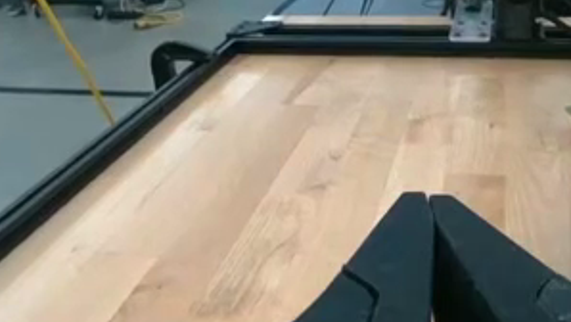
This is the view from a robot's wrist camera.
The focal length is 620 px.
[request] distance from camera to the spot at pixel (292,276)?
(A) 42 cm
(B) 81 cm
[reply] (A)
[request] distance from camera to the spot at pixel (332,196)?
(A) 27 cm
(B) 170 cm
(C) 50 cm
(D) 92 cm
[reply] (C)
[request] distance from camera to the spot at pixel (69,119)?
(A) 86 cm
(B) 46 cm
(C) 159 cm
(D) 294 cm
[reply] (D)
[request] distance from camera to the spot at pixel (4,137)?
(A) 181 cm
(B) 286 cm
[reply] (B)
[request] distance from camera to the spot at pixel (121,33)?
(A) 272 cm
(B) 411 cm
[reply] (B)
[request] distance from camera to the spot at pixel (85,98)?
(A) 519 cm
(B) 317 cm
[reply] (B)
